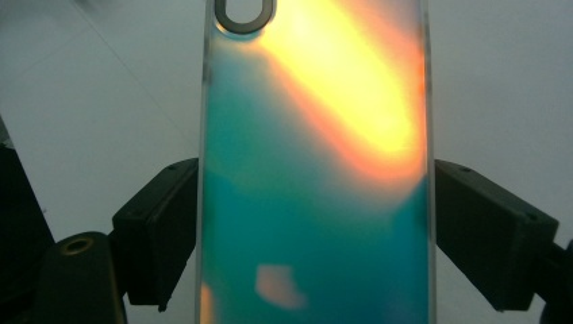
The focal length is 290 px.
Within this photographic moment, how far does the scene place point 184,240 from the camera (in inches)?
2.93

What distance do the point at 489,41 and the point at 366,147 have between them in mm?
185

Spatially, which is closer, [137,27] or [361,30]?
[361,30]

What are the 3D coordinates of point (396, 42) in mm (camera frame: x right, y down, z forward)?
(32, -34, 84)

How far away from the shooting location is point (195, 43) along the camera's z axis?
246 mm

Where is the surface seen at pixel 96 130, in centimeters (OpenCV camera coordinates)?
(-14.7, -2.4, 22.6)

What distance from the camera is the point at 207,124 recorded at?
3.19 inches

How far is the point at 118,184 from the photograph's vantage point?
20.3 cm

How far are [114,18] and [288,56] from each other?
0.28 meters

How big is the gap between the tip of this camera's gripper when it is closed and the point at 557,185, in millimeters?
142

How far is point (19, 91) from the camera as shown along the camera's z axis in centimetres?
26.0

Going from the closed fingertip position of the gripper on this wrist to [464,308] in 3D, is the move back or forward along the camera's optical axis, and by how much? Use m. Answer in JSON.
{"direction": "forward", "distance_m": 0.028}

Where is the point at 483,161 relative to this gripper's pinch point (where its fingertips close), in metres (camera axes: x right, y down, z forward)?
(0.104, -0.007, 0.054)

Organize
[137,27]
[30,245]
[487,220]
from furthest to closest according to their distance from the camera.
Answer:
[137,27], [30,245], [487,220]

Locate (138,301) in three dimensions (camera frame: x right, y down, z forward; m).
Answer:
(-0.033, 0.031, 0.065)

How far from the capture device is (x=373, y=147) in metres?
0.08

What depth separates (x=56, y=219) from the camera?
201 millimetres

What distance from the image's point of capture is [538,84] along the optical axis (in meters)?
0.18

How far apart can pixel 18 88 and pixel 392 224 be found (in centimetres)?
33.6

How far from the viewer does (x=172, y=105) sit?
0.22 m

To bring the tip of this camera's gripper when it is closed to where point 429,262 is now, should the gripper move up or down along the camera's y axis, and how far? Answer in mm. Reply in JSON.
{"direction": "down", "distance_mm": 20}

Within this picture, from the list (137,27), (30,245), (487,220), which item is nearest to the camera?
(487,220)

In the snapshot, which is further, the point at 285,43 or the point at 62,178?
the point at 62,178

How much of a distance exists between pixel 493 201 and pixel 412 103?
0.105 feet

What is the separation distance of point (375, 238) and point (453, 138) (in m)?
0.13

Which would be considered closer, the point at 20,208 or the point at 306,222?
the point at 306,222

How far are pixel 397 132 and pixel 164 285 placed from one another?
0.227 ft
